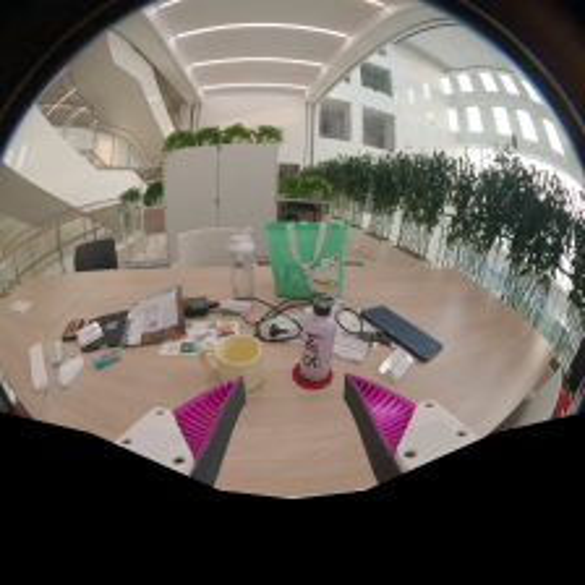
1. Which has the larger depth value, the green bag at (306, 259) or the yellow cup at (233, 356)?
The green bag.
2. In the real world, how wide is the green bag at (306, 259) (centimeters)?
~24.4 cm.
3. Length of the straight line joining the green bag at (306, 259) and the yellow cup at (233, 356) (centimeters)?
~40.2 cm.
